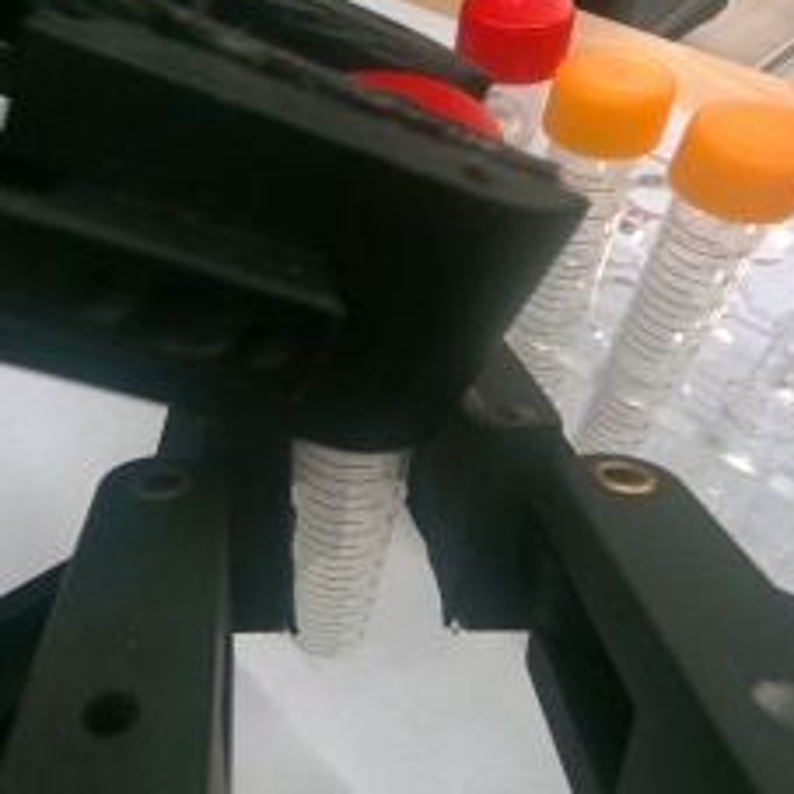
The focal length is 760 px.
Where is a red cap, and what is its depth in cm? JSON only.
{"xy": [519, 15], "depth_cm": 13.5}
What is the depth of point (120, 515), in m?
0.075
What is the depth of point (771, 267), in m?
0.246
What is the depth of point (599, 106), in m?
0.128
